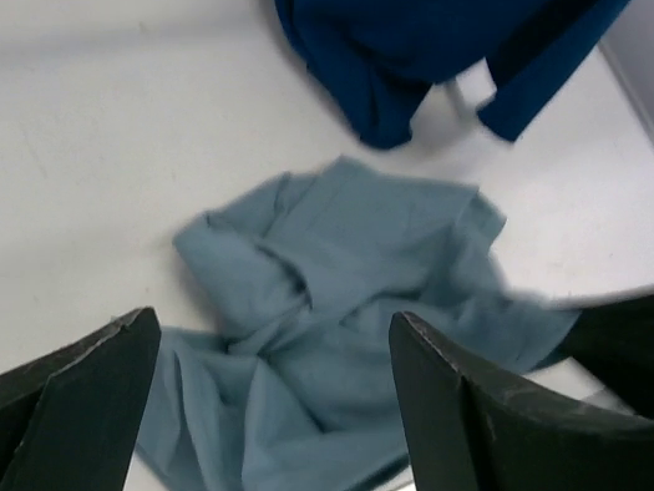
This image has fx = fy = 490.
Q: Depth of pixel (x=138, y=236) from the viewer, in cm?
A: 47.1 centimeters
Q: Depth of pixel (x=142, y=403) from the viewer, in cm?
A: 13.4 centimeters
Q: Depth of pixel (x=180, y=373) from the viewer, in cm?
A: 40.3 centimeters
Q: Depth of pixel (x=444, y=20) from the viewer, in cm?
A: 45.2 centimeters
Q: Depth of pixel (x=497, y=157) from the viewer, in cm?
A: 64.2 centimeters
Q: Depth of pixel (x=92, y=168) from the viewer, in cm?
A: 48.0 centimeters
